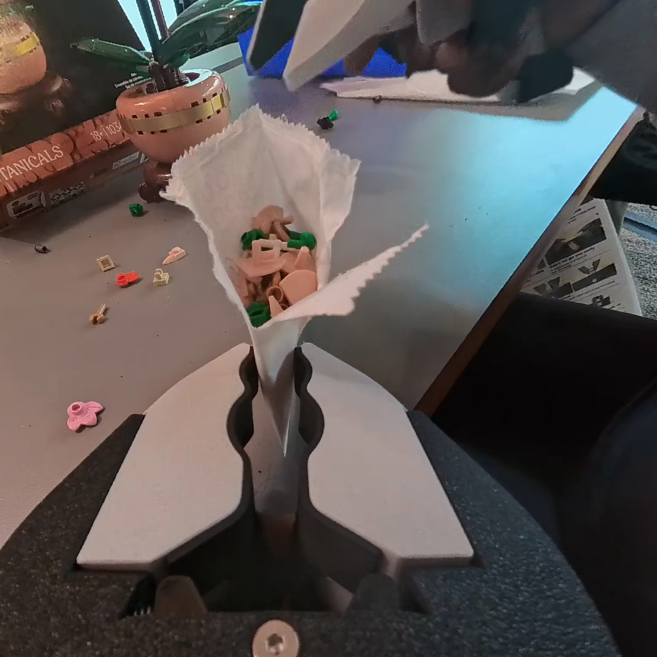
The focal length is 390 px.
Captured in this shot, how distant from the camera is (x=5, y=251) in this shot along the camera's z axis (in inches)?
11.28

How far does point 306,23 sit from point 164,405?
5.41 inches

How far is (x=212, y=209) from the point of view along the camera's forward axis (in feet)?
0.415

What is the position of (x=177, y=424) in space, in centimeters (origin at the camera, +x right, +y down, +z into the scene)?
(-3.6, 2.3, 8.6)

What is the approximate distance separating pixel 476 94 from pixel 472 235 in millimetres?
66

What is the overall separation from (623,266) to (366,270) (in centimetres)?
79.1

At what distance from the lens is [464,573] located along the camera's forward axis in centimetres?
6.1

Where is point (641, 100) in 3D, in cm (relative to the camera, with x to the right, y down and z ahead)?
(15.4, -11.2, 23.8)

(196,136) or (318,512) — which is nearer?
(318,512)

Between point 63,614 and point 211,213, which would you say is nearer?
point 63,614

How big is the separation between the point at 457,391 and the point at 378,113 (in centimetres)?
28.0

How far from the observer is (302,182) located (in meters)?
0.138

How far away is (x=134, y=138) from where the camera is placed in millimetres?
281

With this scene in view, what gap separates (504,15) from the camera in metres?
0.173

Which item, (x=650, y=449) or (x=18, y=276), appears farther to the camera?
(x=18, y=276)

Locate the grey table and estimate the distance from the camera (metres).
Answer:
(13,312), 0.223 metres

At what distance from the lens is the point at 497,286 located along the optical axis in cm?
20.5

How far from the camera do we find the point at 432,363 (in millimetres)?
170
